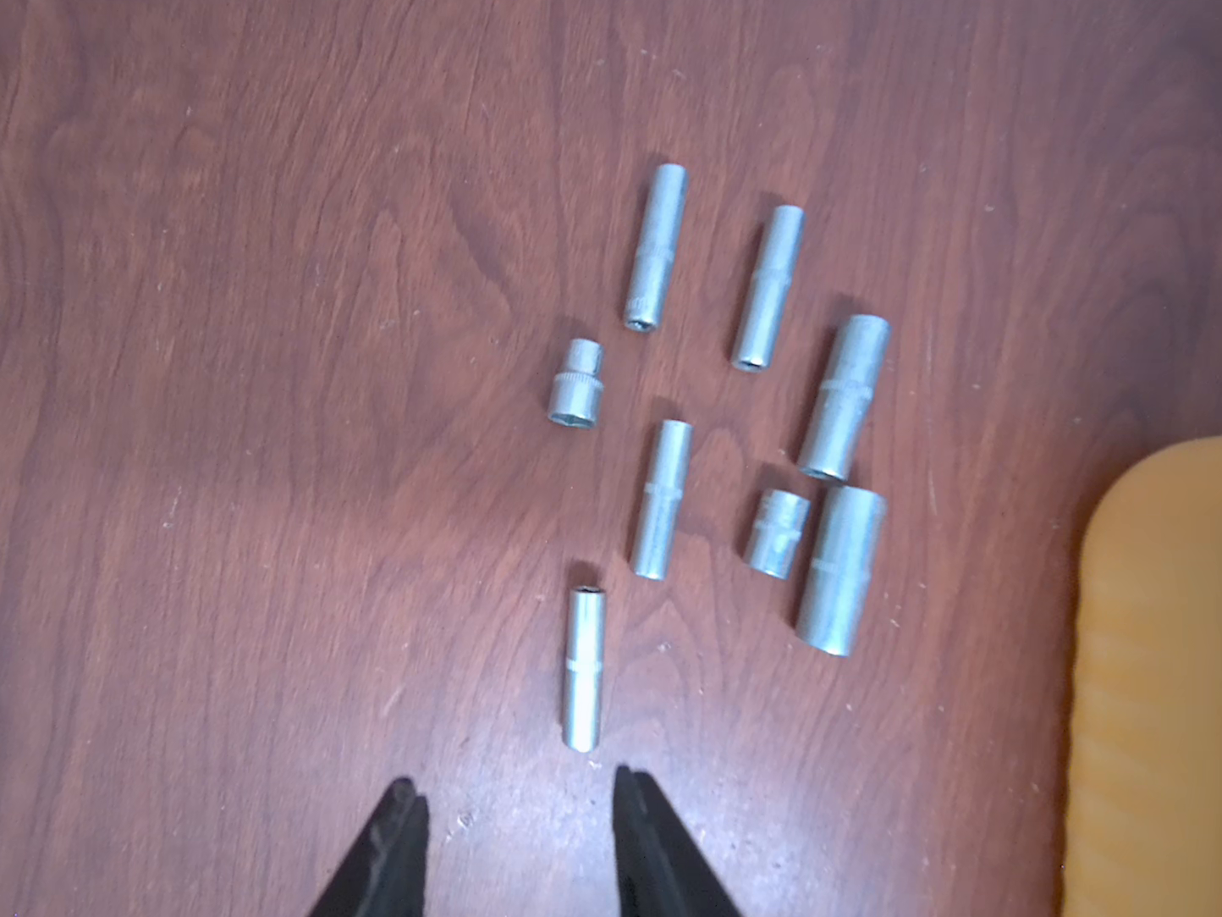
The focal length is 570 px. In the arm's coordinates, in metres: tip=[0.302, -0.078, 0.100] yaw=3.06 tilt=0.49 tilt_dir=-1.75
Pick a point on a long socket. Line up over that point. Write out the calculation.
Long socket: at (585, 680)
Where the gripper would land: (516, 630)
Offset right in the image: about 0.021 m
Offset up in the image: about -0.012 m
Image right, in the arm's axes = (cos(yaw), sin(yaw)) = (cos(3.06), sin(3.06)) = (-0.997, 0.082)
Image up, in the arm's axes = (-sin(yaw), cos(yaw)) = (-0.082, -0.997)
Move = offset right * image right + offset up * image up = 0.021 * (-0.997, 0.082) + (-0.012) * (-0.082, -0.997) = (-0.020, 0.014) m
New position = tip + move = (0.302, -0.078) + (-0.020, 0.014) = (0.282, -0.064) m
Distance to move = sqrt((-0.020)^2 + 0.014^2) = 0.024 m
Lined up already (within 0.02 m)? 0.024 >= 0.02, so no
